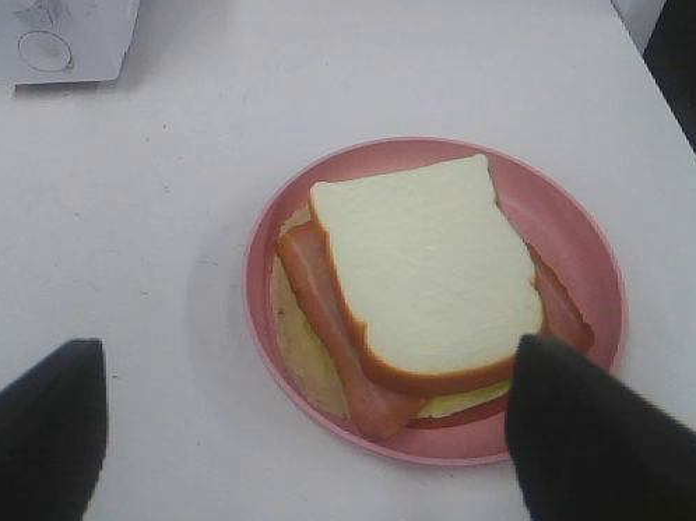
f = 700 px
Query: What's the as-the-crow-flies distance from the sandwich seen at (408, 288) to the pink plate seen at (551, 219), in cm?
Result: The real-world distance between the sandwich seen at (408, 288) and the pink plate seen at (551, 219) is approximately 12.1 centimetres.
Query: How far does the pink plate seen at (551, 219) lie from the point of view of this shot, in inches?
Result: The pink plate seen at (551, 219) appears at a camera distance of 16.6 inches.
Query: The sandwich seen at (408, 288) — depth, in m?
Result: From the lens, the sandwich seen at (408, 288) is about 0.356 metres away.
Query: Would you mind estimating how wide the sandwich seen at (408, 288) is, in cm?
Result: The sandwich seen at (408, 288) is roughly 14.1 centimetres across.
